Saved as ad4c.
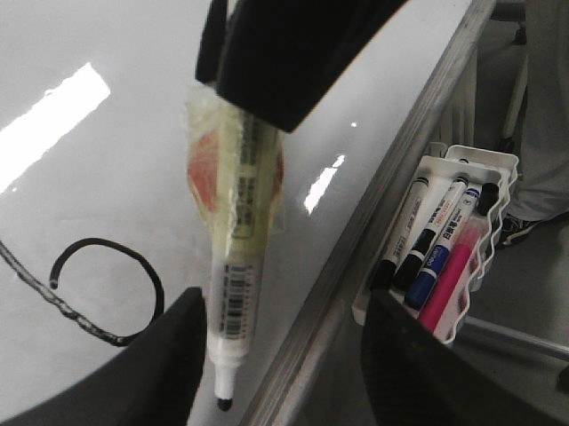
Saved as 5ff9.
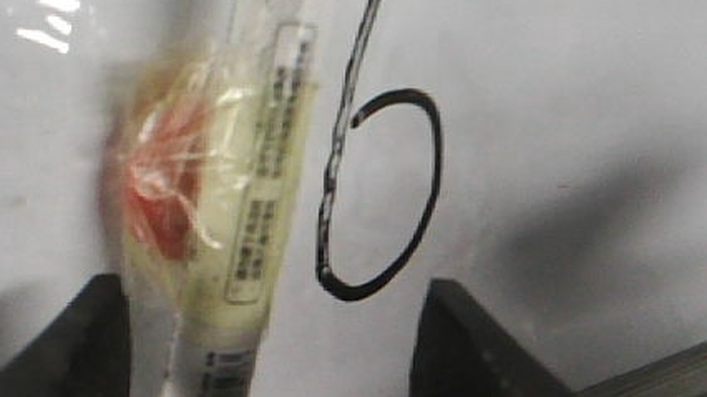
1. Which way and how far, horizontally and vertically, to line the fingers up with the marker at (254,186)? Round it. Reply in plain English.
Before approaching the marker at (254,186), the arm must first move 0 centimeters left and 2 centimeters up.
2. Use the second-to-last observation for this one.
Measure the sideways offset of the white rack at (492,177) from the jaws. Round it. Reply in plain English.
The lateral move that lines the hand up with the white rack at (492,177) is 22 centimeters right.
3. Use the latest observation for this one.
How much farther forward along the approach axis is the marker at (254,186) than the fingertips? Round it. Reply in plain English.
For the fingertips to be even with the marker at (254,186), the arm must advance 1 centimeter.
